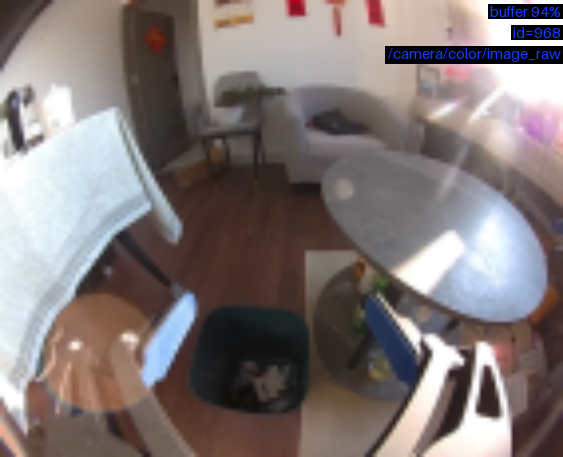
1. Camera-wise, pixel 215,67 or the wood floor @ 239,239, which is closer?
wood floor @ 239,239
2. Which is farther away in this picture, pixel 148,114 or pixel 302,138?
pixel 148,114
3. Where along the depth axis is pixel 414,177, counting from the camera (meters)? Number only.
0.358
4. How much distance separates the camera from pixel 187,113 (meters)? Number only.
2.350
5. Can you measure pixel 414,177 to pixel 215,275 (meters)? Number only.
0.807
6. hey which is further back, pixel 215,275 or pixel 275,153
pixel 275,153
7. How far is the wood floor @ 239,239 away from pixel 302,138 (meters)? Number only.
0.622
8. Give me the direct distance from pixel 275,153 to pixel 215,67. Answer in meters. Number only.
0.928
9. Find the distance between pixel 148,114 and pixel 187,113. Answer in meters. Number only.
0.730
